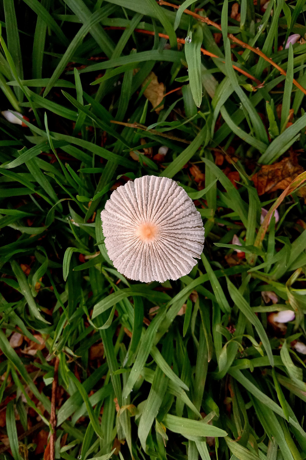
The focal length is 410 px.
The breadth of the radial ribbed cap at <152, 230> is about 2.7cm.
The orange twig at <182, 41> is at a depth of 12.8cm.
